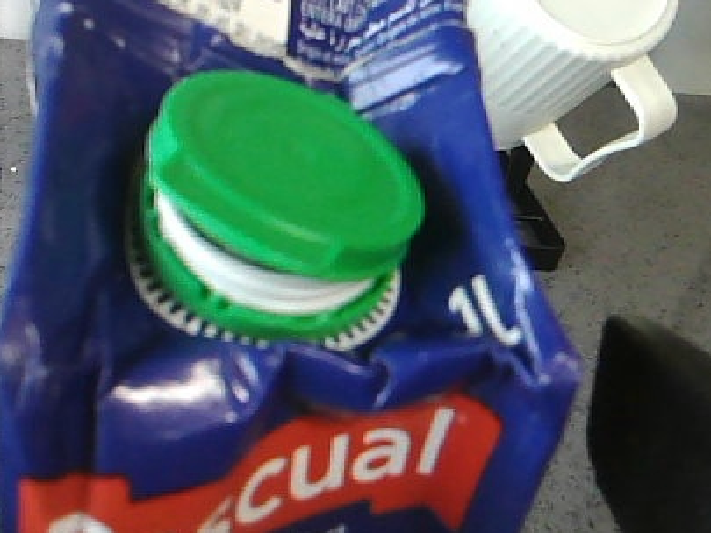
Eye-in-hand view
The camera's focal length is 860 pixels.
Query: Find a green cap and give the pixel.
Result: (276, 176)
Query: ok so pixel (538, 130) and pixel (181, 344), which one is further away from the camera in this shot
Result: Pixel (538, 130).
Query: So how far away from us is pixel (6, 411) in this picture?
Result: 7.5 centimeters.
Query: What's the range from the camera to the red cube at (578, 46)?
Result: I can't tell, because I don't see any red cube.
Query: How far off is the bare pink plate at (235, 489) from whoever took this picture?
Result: I can't spot any bare pink plate.
